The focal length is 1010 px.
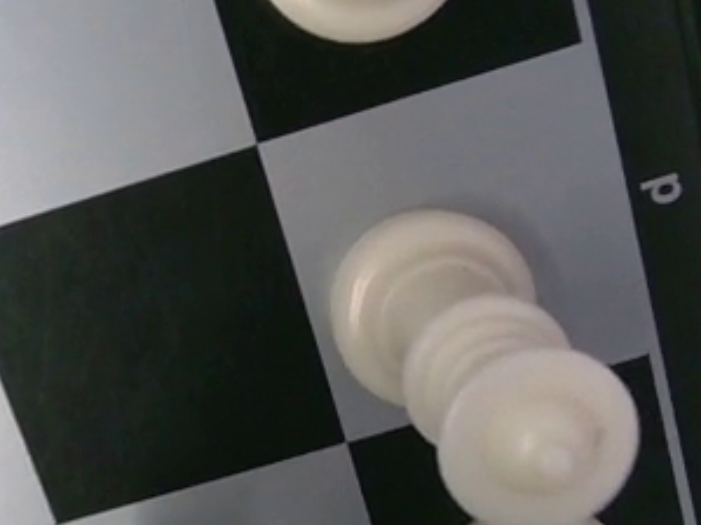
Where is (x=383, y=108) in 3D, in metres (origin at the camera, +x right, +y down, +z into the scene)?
(0.003, -0.014, 0.097)

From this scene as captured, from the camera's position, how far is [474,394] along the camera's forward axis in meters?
0.064

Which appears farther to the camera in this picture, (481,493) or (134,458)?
(134,458)

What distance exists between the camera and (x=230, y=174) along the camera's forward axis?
97mm

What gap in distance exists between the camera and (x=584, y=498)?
6.5cm

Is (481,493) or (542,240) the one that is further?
(542,240)

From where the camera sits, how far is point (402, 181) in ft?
0.324

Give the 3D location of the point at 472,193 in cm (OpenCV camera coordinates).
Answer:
(1.1, -0.7, 10.0)

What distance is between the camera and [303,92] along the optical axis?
0.096m

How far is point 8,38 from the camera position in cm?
9.2

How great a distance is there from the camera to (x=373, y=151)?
98mm

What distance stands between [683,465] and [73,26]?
76 millimetres

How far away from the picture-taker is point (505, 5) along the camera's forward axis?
0.097m

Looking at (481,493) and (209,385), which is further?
(209,385)

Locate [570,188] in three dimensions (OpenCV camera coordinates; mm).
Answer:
(21, -7, 101)

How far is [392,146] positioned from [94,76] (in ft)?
0.095

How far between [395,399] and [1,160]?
0.144 ft

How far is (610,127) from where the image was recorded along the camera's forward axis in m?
0.100

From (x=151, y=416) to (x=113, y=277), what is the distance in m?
0.015
